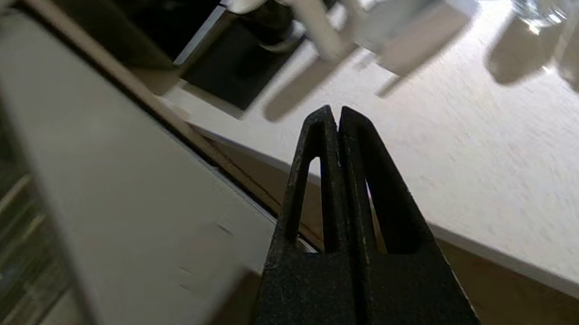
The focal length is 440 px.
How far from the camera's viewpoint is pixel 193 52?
93.1cm

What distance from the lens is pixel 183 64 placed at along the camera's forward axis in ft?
3.066

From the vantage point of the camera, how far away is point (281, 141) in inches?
25.85

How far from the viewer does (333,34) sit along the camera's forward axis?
26.82 inches

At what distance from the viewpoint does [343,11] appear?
2.358 ft

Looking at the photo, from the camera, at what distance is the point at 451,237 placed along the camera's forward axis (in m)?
0.447

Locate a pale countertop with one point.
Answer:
[541,174]

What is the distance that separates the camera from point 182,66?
92.3 centimetres
